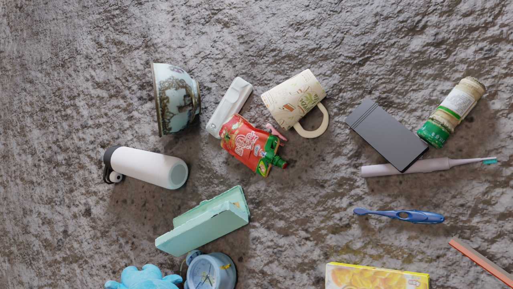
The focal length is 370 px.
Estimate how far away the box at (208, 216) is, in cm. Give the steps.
Opposite edges: (155, 246), (246, 203)
Physical size: about 20.1 cm
Size in the image = sqrt((246 - 155)^2 + (246 - 203)^2) = 101 px
Depth = focal length * physical size / size in the image = 370 * 20.1 / 101 = 73.6 cm
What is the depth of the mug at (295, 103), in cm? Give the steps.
Opposite edges: (284, 81), (318, 136)
Physical size: about 11.7 cm
Size in the image = sqrt((318 - 284)^2 + (136 - 81)^2) = 65 px
Depth = focal length * physical size / size in the image = 370 * 11.7 / 65 = 66.6 cm
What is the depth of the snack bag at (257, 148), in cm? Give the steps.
Opposite edges: (220, 127), (286, 166)
Physical size: about 14.8 cm
Size in the image = sqrt((286 - 220)^2 + (166 - 127)^2) = 77 px
Depth = focal length * physical size / size in the image = 370 * 14.8 / 77 = 71.1 cm
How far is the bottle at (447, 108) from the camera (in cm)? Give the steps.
Opposite edges: (476, 78), (426, 142)
Physical size: about 12.0 cm
Size in the image = sqrt((476 - 426)^2 + (142 - 78)^2) = 81 px
Depth = focal length * physical size / size in the image = 370 * 12.0 / 81 = 54.8 cm
